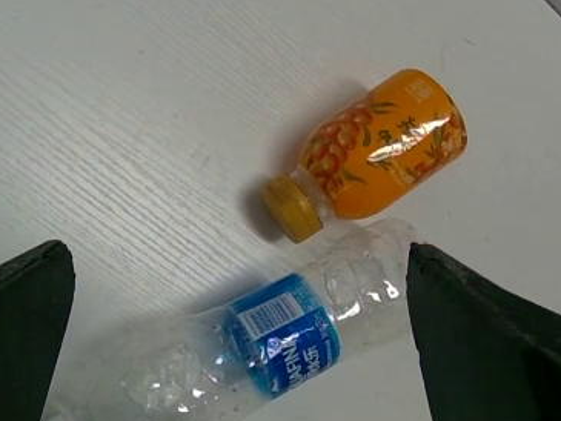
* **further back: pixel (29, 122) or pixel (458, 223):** pixel (458, 223)
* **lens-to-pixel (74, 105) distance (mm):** 326
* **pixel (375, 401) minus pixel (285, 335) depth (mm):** 86
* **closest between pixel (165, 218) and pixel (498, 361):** pixel (498, 361)
